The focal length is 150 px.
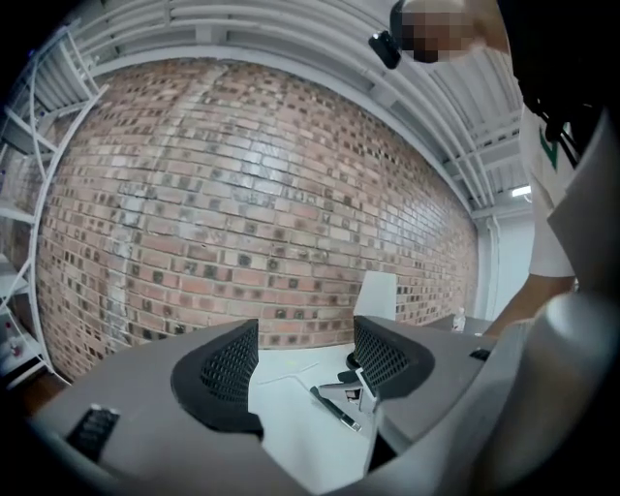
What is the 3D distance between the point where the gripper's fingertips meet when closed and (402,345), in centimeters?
6.8

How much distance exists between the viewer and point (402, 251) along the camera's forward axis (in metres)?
0.865

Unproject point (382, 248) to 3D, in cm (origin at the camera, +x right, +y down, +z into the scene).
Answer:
(41.7, 1.4, 78.8)

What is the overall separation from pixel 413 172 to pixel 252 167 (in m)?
1.280

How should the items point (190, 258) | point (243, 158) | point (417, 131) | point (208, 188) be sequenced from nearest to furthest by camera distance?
point (190, 258), point (208, 188), point (243, 158), point (417, 131)

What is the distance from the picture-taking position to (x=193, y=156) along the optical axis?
0.455 metres

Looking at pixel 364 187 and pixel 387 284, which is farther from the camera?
pixel 364 187

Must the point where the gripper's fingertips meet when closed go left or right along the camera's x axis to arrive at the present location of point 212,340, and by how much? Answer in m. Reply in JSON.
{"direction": "left", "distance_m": 0.054}

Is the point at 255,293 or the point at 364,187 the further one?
the point at 364,187

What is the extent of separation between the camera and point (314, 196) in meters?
0.645

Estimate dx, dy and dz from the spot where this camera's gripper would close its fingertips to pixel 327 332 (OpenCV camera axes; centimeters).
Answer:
(7.9, 35.1, 51.2)

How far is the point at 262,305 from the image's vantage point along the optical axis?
0.526 metres

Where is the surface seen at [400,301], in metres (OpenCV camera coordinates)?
(0.595, 0.365, 0.833)

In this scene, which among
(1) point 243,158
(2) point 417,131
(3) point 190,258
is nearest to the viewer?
(3) point 190,258

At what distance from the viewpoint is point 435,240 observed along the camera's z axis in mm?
1095

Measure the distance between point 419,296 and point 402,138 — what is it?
142.9cm

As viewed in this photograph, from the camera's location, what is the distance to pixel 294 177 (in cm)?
61.7

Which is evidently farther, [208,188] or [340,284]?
[340,284]

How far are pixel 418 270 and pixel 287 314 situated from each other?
3.196 ft

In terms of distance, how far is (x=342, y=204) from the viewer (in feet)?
2.303

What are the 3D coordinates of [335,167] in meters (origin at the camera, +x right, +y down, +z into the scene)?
(0.139, -0.414, 0.709)

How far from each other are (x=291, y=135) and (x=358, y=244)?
0.652 meters

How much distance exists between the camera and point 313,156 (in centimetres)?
66.3

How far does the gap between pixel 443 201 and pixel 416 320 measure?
1.351 meters

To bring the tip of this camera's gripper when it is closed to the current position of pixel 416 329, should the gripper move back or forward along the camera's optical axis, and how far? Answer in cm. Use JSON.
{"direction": "back", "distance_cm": 4.8}

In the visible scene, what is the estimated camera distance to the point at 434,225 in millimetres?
1112

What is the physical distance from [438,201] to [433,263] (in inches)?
27.98
